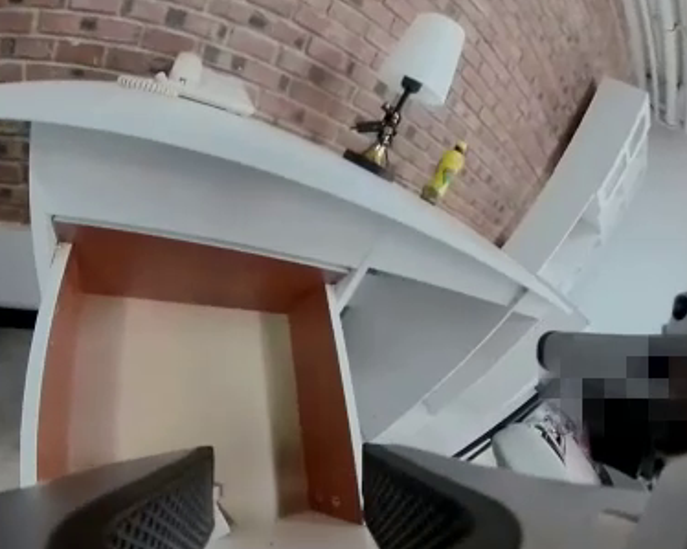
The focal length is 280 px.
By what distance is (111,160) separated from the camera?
5.85 inches

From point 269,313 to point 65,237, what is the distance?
0.267 meters

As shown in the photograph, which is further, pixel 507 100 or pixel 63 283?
pixel 507 100

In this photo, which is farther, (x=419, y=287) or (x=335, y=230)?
(x=419, y=287)

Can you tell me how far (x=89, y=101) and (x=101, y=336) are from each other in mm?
248

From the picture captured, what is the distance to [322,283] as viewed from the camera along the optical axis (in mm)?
342

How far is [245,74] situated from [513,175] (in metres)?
1.299

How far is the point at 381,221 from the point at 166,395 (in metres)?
0.301

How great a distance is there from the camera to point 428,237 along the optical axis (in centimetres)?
34.8

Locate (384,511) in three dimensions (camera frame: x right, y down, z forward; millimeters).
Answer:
(16, 75, 71)

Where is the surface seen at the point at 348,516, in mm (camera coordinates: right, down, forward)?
(14, 249, 225)

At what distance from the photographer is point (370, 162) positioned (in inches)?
24.04

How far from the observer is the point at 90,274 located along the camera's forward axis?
0.217 m

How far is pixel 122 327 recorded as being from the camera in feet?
0.812

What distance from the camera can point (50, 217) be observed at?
0.146m

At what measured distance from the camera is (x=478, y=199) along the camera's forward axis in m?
1.291

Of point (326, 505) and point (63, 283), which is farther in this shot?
point (326, 505)

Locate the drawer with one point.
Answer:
(182,384)
